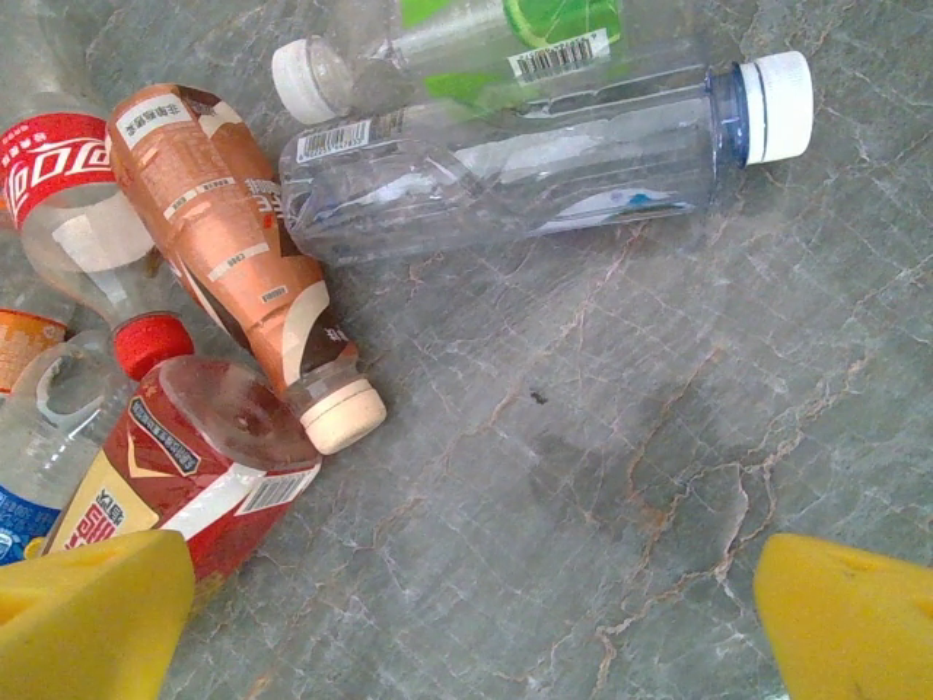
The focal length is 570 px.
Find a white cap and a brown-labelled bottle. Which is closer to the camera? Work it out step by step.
White cap: at (779, 83), depth ≈ 16.9 cm
Brown-labelled bottle: at (190, 164), depth ≈ 22.3 cm
Comparison: 16.9 < 22.3
Closer: white cap
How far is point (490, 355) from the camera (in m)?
0.235
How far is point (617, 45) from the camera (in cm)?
19.4
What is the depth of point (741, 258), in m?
0.207
